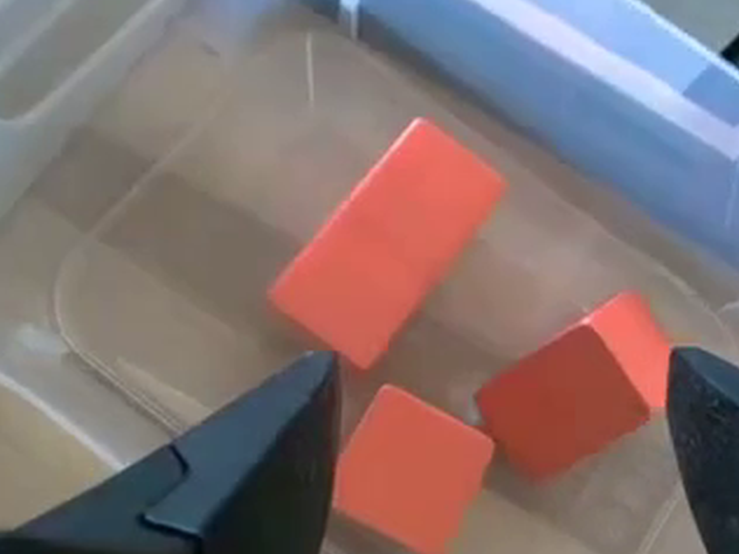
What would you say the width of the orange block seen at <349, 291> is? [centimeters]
3.0 cm.
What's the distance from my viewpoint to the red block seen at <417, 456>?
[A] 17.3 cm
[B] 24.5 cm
[A] 17.3 cm
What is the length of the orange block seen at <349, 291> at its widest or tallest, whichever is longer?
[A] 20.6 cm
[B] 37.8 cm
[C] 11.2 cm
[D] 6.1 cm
[D] 6.1 cm
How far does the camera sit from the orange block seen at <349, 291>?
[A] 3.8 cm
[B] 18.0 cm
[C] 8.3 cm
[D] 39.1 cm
[B] 18.0 cm
